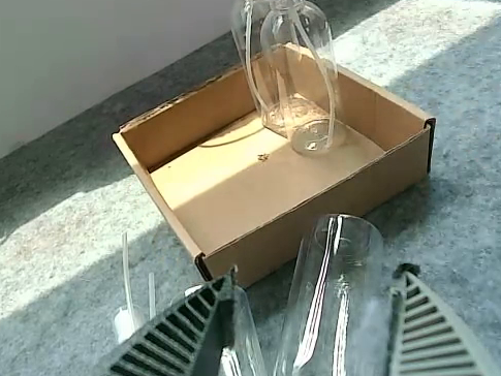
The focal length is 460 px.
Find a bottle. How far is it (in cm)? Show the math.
Pixel: (295, 35)
Edge pixels: (268, 62), (334, 59)
Span in the image = sqrt((334 - 268)**2 + (62 - 59)**2) = 66 px
Actual span ~ 4.1 cm
Depth = focal length * actual span / span in the image = 460 * 4.1 / 66 = 28.6 cm
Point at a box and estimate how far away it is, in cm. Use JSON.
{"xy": [239, 197], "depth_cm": 31.2}
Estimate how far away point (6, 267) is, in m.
0.328
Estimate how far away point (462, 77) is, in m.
0.336
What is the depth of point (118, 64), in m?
0.446
